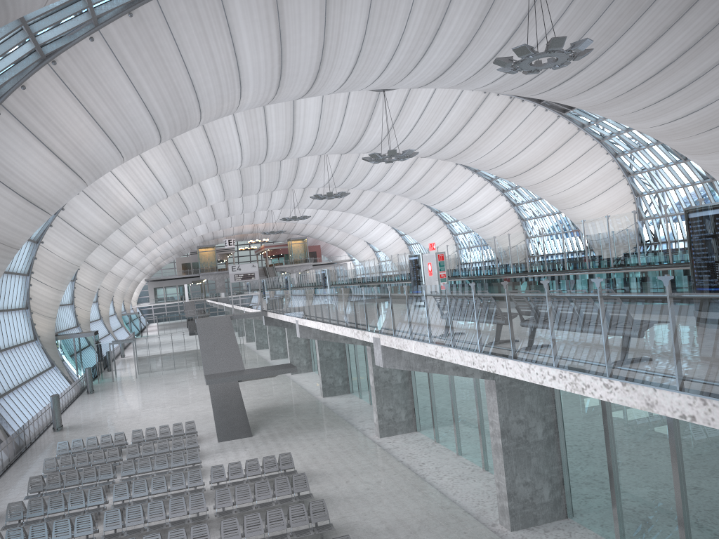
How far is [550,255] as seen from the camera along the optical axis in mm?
18128

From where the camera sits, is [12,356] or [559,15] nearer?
[559,15]

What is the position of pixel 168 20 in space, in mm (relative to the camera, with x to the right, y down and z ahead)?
(-7275, -9465, 23677)

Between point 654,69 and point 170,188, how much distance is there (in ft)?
108

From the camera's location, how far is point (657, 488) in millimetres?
12189

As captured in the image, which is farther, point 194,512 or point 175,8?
point 175,8

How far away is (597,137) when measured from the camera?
5035 centimetres

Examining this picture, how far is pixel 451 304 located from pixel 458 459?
1216 centimetres

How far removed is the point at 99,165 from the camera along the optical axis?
28.4m

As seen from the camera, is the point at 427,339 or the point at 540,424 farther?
the point at 540,424

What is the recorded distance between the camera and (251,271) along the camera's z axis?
33.1 m

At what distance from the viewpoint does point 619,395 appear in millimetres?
6424

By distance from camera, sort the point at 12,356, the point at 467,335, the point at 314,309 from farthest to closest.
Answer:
the point at 12,356
the point at 314,309
the point at 467,335

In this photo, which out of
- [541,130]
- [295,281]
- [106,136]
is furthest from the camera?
[295,281]

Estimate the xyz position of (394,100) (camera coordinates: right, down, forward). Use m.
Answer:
(2.55, -12.38, 45.66)

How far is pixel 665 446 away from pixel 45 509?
16805 millimetres

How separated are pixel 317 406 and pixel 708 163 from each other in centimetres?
3102

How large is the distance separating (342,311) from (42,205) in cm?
1749

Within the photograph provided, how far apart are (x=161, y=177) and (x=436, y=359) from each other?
3476cm

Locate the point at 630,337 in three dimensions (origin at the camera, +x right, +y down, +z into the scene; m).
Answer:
(2.68, 0.68, 6.16)

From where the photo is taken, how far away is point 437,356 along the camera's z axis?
10.9 meters

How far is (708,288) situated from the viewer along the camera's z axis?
17.1 feet

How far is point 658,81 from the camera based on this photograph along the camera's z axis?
35.2 meters
